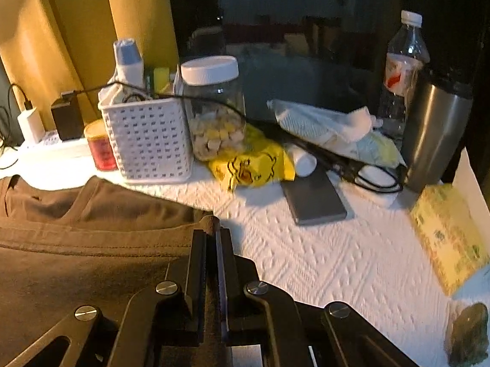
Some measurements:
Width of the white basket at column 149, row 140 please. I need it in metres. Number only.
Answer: 0.095
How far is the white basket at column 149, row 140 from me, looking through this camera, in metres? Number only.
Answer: 0.295
